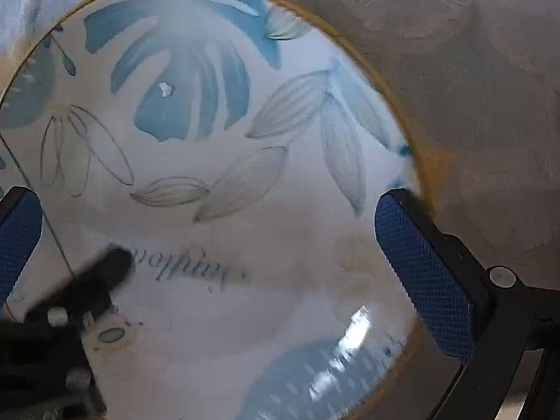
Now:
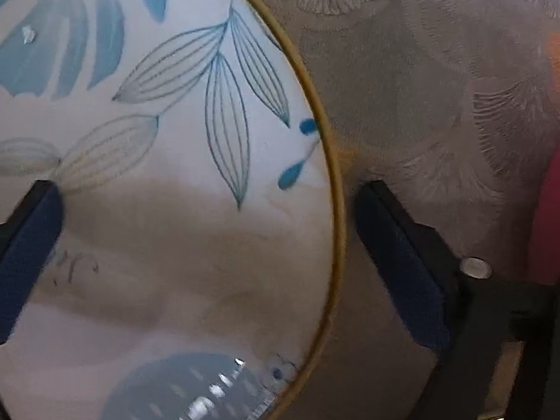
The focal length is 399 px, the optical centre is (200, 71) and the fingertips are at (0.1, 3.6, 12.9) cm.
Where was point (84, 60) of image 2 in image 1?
[218, 107]
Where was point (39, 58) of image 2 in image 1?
[178, 108]
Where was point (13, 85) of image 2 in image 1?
[159, 133]
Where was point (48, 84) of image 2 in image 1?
[190, 129]
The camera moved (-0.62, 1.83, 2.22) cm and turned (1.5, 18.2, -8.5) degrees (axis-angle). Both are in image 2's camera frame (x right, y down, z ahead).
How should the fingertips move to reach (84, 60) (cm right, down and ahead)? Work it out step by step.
Match in image 1: (218, 107)
Lens distortion: small
Corrected for the turn = (218, 107) rotated by (-1.5, -18.2, 8.5) degrees = (82, 112)
Shift in y = 112 - 60 = 52 px
Pixels from centre = 112 - 71 = 41 px
Depth = (focal length × move down - pixels from centre × move ahead) / shift = (399 × 1.83 - 41 × 2.22) / 52 = (730.17 - 91.02) / 52 = 639.15 / 52 = 12.3 cm
Right of the camera = (x - centre x) × depth / focal length = (84 - 200) × 12.3 / 399 = -3.6 cm
Down from the camera = (y - centre y) × depth / focal length = (60 - 71) × 12.3 / 399 = -0.3 cm
From the fingertips = (right, down, depth) - fingertips = (-3.6, -0.3, 12.3) - (0.1, 3.6, 12.9) = (-3.7, -3.9, -0.6) cm
Would closing now pinch that exact spot? no
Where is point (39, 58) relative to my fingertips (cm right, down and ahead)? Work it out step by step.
Match in image 1: (178, 108)
Lens distortion: small
Corrected for the turn = (178, 108) rotated by (-1.5, -18.2, 8.5) degrees = (38, 108)
Shift in y = 108 - 58 = 50 px
Pixels from centre = 108 - 71 = 37 px
Depth = (focal length × move down - pixels from centre × move ahead) / shift = (399 × 1.83 - 37 × 2.22) / 50 = (730.17 - 82.14) / 50 = 648.03 / 50 = 13.0 cm
Right of the camera ≈ -5.6 cm
Down from the camera ≈ -0.4 cm
From the fingertips = (right, down, depth) - fingertips = (-5.6, -0.4, 13.0) - (0.1, 3.6, 12.9) = (-5.7, -4.0, 0.1) cm
Would closing now pinch that exact spot? no
